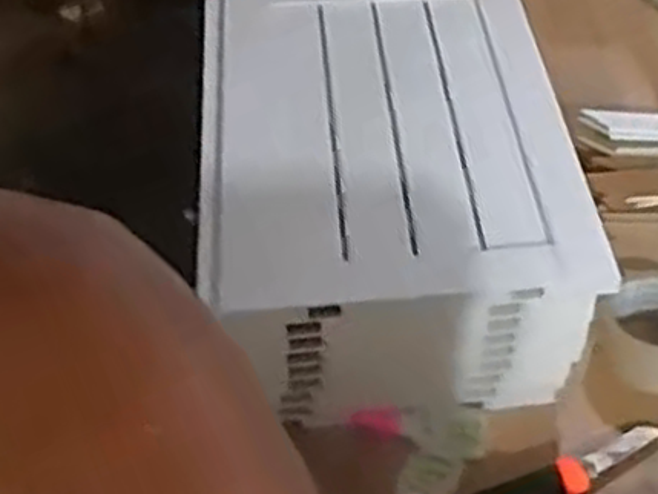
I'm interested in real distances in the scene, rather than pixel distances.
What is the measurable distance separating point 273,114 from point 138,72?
1556 millimetres

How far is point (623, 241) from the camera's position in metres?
0.910

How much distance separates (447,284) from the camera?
2.359ft

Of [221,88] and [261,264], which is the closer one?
[261,264]

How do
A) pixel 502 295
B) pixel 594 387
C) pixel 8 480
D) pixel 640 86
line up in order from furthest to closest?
pixel 640 86 > pixel 594 387 > pixel 502 295 > pixel 8 480

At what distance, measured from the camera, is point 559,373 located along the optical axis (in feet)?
2.586

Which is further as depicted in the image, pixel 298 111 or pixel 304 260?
pixel 298 111

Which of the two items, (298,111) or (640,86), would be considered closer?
(298,111)

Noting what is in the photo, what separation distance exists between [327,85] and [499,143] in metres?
0.159

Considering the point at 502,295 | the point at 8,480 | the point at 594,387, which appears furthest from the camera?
the point at 594,387

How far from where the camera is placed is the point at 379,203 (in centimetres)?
79.6

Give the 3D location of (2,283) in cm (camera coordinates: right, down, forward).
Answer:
(-8.5, 0.9, 29.2)

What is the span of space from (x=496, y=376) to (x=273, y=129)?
26.6cm

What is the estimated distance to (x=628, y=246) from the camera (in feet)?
2.983

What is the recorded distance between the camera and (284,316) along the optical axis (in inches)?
28.25

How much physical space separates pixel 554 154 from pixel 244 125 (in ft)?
0.825

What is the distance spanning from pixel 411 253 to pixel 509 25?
0.319 metres

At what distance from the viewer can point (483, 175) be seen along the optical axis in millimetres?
830

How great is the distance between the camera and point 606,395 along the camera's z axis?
82.5cm

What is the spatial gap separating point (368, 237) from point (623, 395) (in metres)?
0.247

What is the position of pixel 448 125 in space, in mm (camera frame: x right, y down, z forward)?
(102, -104, 886)

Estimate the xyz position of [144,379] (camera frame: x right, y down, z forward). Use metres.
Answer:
(-0.042, 0.031, 0.255)

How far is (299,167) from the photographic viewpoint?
2.680ft
